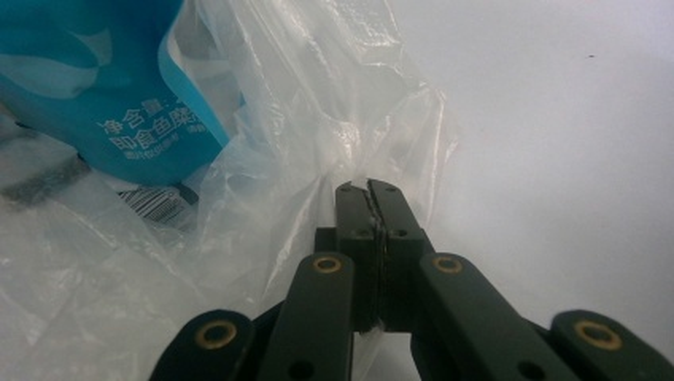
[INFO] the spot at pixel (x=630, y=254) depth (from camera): 4 inches
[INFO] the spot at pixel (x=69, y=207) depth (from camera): 4 inches
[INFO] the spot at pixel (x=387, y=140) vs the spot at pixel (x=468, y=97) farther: The spot at pixel (x=468, y=97)
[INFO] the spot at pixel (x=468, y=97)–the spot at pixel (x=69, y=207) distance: 6 inches
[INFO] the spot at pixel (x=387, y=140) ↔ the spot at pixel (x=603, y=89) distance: 4 inches
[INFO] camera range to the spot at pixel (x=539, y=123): 6 inches
